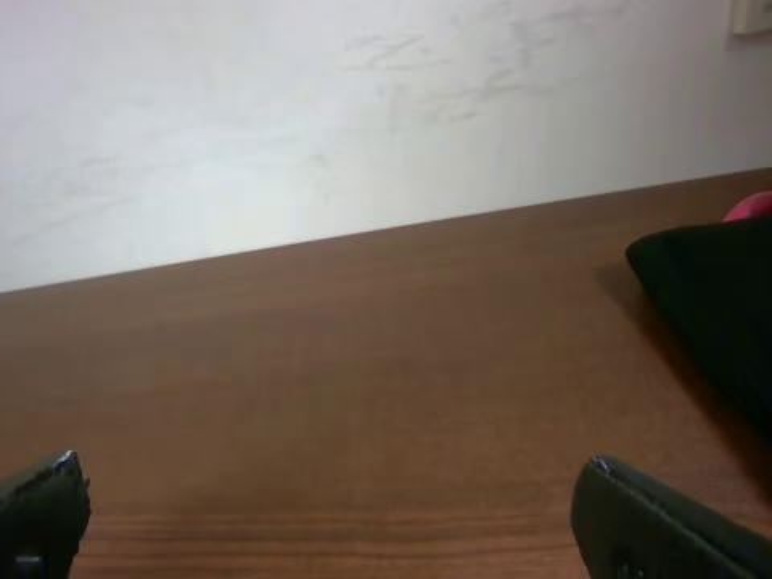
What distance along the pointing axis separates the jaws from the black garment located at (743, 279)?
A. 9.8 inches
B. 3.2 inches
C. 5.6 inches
A
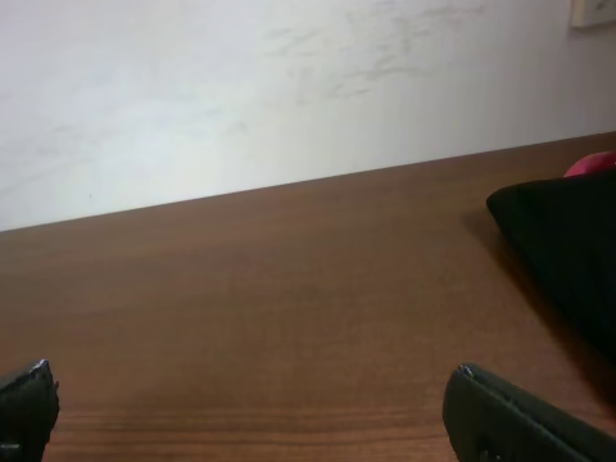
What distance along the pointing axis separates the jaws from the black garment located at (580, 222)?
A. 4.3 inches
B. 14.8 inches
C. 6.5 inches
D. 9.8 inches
D
